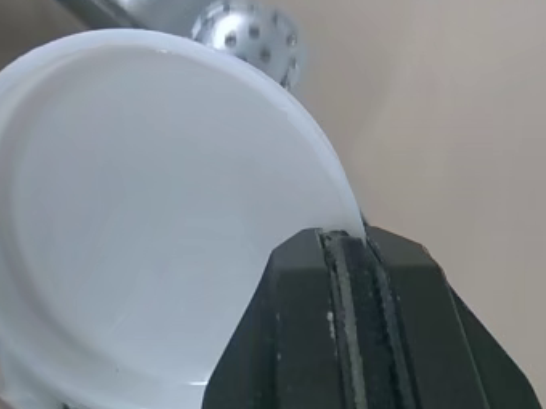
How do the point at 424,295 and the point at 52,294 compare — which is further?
the point at 52,294

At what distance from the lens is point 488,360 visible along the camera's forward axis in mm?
67

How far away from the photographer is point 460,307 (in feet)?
0.241

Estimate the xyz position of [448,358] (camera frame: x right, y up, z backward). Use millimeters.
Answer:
(18, -16, -64)

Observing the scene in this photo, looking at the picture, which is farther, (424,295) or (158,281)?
(158,281)

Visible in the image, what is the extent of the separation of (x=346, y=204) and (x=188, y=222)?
28mm

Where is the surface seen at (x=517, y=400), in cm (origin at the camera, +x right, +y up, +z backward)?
(2.5, -2.0, -6.4)

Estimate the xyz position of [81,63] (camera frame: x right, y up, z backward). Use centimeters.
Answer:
(-3.0, 2.2, -9.7)

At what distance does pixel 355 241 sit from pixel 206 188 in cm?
3.2

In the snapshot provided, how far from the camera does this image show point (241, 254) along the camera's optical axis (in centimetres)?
11.0

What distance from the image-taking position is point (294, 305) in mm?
70

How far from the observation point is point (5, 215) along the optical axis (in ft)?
0.352

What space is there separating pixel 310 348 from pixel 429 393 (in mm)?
12

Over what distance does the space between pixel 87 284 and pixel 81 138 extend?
0.092 ft

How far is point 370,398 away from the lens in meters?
0.060

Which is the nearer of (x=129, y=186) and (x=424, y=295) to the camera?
(x=424, y=295)

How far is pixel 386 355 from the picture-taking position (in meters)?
0.065

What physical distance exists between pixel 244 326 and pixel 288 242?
1.7 cm

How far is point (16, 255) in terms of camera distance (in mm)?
110

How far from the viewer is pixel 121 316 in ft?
0.384
